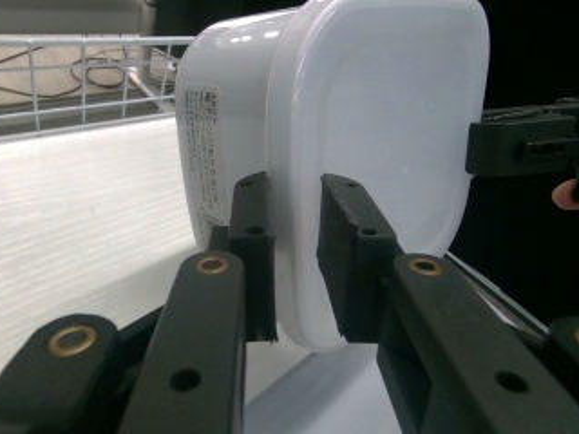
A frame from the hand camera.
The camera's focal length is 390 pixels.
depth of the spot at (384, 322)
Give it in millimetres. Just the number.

79

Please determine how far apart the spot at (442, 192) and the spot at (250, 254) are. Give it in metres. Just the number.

0.144

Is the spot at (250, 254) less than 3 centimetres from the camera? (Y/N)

N.

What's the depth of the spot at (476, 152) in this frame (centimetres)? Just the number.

17.5

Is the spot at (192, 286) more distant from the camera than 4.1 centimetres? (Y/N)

Y.

